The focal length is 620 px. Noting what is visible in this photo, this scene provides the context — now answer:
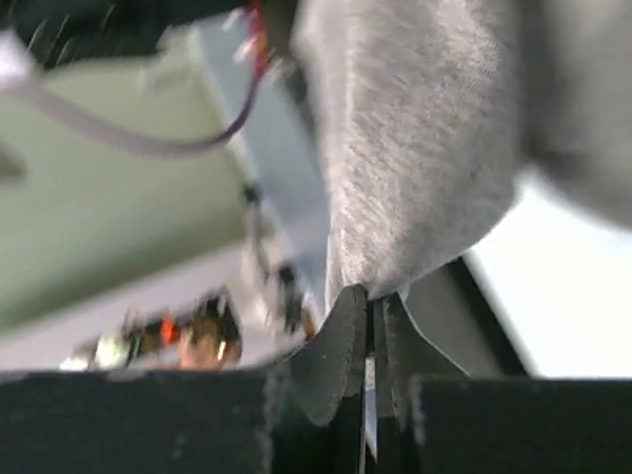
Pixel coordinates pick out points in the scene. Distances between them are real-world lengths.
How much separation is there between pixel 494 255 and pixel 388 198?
13.6 centimetres

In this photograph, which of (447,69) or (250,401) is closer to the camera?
(250,401)

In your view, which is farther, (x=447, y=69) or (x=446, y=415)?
(x=447, y=69)

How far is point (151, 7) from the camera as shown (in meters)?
0.371

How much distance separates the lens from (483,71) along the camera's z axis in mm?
138

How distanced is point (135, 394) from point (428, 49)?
0.412 feet

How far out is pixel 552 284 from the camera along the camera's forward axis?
22.6cm

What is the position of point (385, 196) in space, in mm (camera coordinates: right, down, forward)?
(16, -11, 147)

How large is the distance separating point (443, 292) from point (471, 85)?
0.619 ft

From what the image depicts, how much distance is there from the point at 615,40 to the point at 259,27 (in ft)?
1.042

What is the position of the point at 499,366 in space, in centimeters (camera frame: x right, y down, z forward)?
(9.0, 6.3, 30.0)

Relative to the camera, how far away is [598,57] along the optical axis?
0.453ft

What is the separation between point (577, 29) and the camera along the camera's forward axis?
0.140 meters

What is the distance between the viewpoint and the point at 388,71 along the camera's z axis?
14.5cm

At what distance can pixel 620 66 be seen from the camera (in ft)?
0.437

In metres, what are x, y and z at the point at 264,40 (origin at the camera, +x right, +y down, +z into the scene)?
(-0.037, -0.138, 0.415)

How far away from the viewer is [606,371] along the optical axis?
0.216m

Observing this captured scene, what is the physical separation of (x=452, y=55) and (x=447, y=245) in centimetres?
4.6

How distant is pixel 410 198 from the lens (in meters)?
0.145
